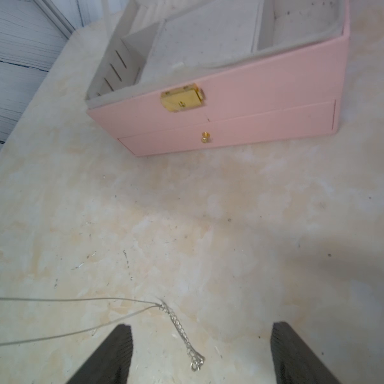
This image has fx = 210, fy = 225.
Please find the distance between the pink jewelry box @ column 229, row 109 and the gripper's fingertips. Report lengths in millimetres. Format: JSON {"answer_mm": 144}
